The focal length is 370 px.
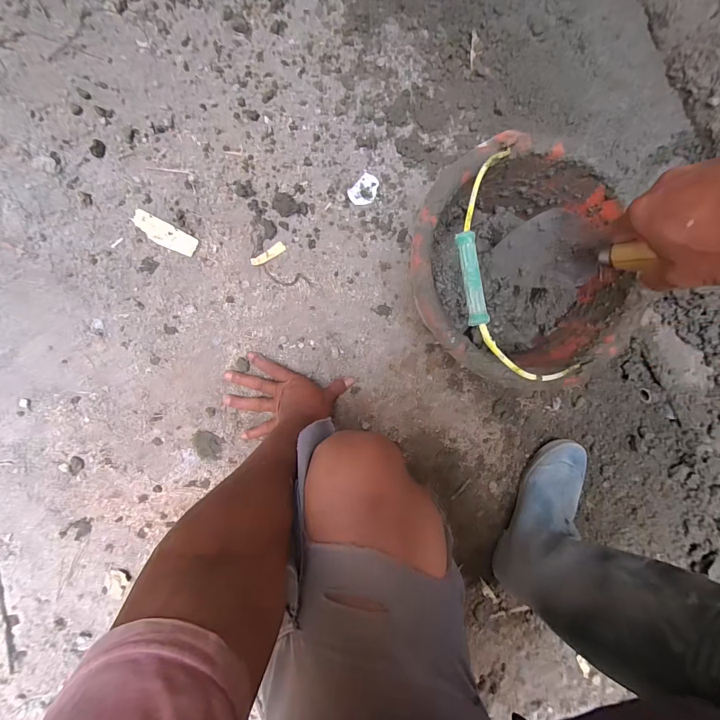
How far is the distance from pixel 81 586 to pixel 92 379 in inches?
12.81

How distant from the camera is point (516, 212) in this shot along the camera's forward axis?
53.6 cm

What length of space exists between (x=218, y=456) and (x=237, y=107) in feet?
1.81

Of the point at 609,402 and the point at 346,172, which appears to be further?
the point at 609,402

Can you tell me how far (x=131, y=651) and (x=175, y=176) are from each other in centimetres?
60.1

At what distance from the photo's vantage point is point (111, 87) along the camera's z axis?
567mm

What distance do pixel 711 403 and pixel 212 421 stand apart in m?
0.86

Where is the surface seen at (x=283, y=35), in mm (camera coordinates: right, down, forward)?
(-124, -527, 596)

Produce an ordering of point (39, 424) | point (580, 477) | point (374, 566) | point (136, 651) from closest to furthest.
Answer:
point (136, 651) < point (374, 566) < point (39, 424) < point (580, 477)

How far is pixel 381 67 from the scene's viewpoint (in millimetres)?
600

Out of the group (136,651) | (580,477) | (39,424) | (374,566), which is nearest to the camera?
(136,651)

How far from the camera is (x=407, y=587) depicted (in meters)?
0.31

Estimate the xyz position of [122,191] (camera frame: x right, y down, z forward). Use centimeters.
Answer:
(-35.9, -25.5, 55.5)

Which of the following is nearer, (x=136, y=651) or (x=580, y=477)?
(x=136, y=651)

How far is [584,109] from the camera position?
0.62 m

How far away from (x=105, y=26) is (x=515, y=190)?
680 mm

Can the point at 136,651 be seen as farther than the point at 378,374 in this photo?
No

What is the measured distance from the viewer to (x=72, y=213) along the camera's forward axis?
1.801ft

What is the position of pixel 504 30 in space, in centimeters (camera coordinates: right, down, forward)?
(24.7, -56.1, 62.5)

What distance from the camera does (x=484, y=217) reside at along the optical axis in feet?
1.75

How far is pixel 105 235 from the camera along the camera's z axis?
55.2cm

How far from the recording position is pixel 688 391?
661 millimetres

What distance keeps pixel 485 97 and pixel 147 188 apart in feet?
1.86
